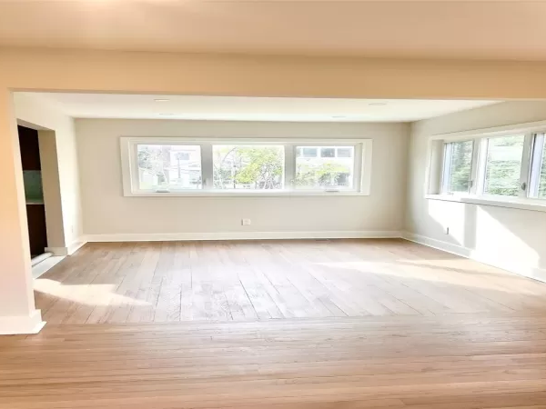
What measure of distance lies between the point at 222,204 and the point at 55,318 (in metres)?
3.50

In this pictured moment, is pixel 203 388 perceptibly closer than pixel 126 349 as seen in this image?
Yes

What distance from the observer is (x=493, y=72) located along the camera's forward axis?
2.67 meters

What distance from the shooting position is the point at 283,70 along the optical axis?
2585 mm

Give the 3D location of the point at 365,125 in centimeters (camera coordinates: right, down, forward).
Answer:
(163, -138, 631)

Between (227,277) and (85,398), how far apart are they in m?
2.22

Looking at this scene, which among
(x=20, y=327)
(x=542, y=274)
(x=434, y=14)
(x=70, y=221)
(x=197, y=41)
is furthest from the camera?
(x=70, y=221)

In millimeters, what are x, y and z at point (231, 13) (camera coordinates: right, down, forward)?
(-211, -984, 1871)

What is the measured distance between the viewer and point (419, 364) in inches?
91.4

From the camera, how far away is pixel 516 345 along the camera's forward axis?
2.53m

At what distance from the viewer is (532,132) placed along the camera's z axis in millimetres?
4078

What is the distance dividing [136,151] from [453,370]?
216 inches

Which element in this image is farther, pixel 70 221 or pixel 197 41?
pixel 70 221

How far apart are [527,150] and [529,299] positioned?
1.80 m

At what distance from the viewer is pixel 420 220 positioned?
20.0 feet

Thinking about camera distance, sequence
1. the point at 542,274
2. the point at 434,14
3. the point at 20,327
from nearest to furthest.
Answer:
the point at 434,14 → the point at 20,327 → the point at 542,274

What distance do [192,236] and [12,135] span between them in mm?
3898

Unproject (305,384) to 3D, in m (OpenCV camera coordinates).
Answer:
(0.19, 1.06, 2.13)

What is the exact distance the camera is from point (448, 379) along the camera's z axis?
2.15 metres

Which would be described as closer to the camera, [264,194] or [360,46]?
[360,46]

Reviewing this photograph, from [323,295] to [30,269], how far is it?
2488mm

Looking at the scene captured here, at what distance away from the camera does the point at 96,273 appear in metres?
4.33

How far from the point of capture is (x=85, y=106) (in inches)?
184
